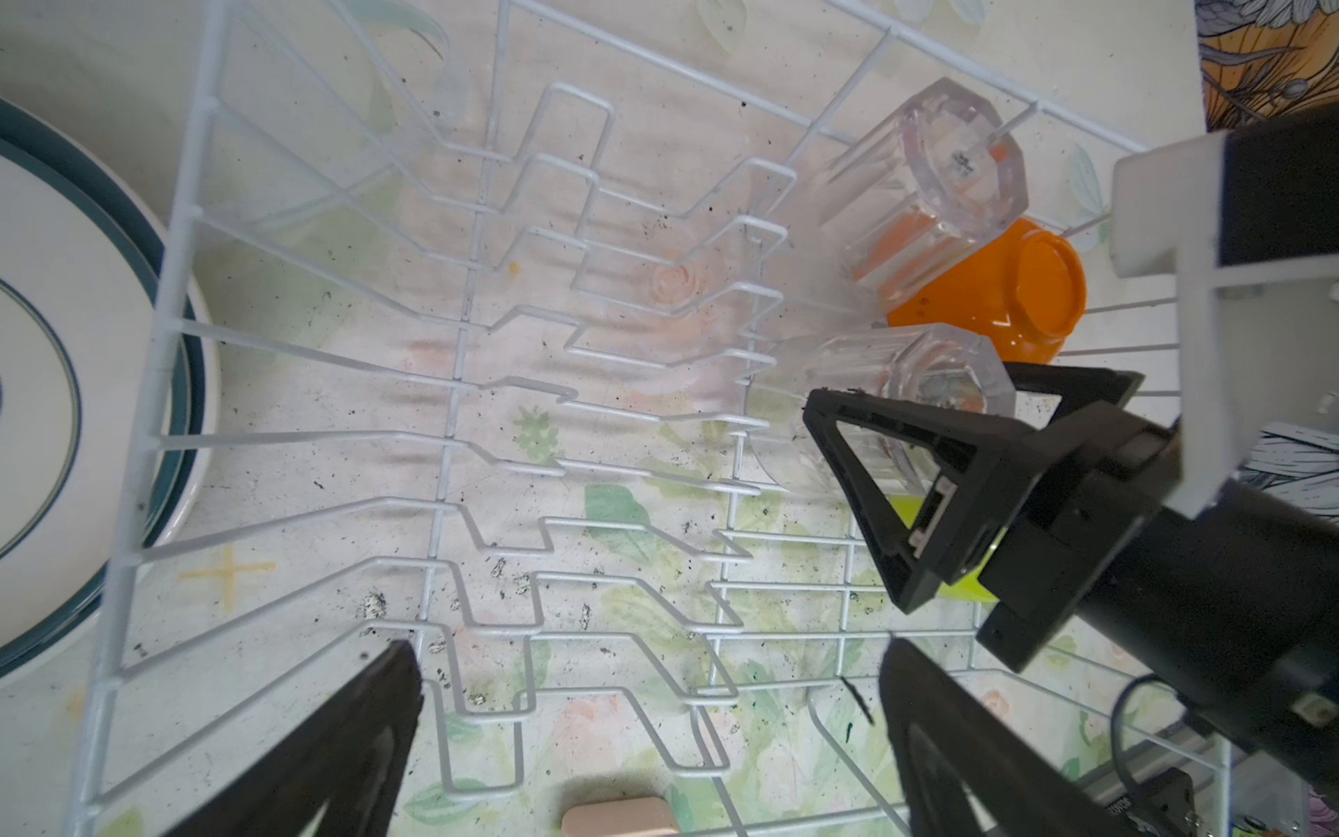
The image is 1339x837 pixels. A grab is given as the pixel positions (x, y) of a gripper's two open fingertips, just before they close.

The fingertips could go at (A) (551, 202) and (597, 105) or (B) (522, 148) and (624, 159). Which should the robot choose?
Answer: A

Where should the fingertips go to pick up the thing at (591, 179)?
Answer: [[556, 221], [617, 105]]

